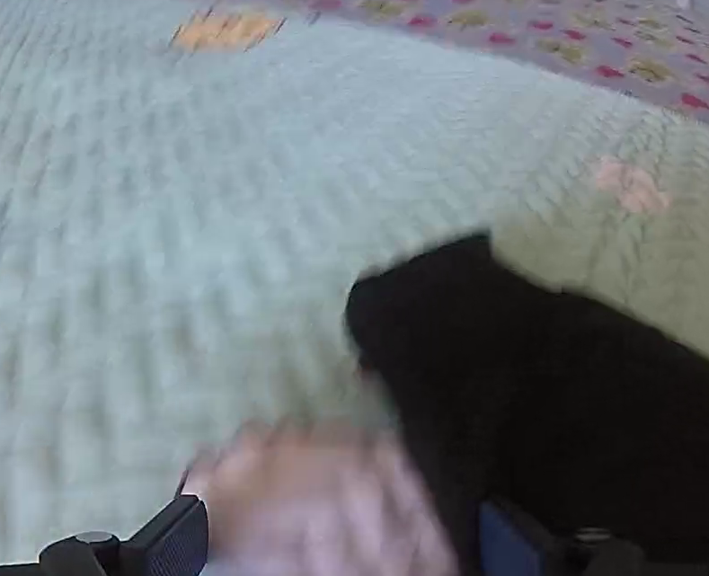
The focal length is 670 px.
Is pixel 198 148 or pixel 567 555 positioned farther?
pixel 198 148

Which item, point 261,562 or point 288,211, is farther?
point 288,211

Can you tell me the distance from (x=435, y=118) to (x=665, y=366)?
21.8 cm

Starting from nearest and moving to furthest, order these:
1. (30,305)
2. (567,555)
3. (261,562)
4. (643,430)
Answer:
(567,555) < (261,562) < (643,430) < (30,305)

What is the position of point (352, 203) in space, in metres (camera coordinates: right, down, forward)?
(-0.001, -0.036, 0.286)

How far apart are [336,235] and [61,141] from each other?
6.63 inches

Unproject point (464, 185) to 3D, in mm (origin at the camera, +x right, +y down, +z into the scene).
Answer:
(51, -48, 308)

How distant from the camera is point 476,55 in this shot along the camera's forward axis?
1.572ft

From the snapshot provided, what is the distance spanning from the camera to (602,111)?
41.2 centimetres

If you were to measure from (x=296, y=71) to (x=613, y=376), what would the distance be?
30.6 cm

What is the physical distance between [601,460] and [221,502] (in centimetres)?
10.3

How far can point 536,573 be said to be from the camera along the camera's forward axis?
97 millimetres

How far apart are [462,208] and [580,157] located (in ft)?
0.33

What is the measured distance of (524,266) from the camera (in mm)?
258

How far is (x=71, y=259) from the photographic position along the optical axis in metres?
0.24

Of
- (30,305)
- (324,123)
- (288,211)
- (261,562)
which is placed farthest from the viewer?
(324,123)

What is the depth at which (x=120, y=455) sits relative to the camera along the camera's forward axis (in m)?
0.17

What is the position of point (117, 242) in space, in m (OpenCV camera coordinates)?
(-0.093, -0.019, 0.251)

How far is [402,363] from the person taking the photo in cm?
19.3

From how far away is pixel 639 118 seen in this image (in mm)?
412

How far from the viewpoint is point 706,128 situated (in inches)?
16.52

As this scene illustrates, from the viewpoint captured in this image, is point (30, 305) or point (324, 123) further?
point (324, 123)

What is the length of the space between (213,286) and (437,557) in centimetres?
12.7
